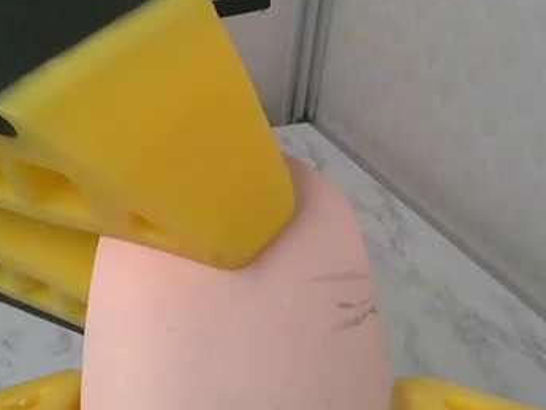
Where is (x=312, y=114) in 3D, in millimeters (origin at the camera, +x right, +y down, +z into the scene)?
(56, -130, 892)

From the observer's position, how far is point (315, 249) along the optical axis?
0.299ft

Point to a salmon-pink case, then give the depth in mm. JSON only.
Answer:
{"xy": [242, 317], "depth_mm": 85}

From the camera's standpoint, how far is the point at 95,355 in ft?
0.269

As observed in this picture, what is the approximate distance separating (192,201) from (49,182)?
2.2cm

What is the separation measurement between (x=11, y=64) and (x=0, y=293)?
0.064 meters

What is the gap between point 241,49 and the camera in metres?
0.816

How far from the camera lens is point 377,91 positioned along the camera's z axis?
2.486ft

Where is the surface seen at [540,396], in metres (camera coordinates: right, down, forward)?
(0.200, 0.143, 0.487)

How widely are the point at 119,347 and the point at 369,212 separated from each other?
605 millimetres

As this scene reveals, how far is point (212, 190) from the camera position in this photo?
8.3 cm

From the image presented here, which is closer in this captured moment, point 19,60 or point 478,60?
point 19,60

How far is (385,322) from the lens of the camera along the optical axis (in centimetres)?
53.6

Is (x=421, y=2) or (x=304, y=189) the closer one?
(x=304, y=189)

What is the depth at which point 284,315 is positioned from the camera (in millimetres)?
86

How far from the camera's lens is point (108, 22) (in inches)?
3.13

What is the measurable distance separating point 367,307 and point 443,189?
24.51 inches

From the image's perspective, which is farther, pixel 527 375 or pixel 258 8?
pixel 527 375
